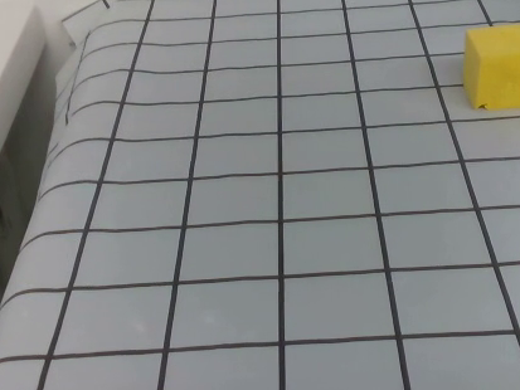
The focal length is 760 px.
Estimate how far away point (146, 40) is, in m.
0.574
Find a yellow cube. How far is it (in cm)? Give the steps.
Pixel: (503, 54)
Edge pixels: (503, 25), (503, 108)
Size in pixels = 108 - 25 = 83 px
Actual size ≈ 5.0 cm
Depth = focal length * actual size / size in pixels = 760 * 5.0 / 83 = 45.8 cm
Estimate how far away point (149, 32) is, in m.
0.586
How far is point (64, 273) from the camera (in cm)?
37.4
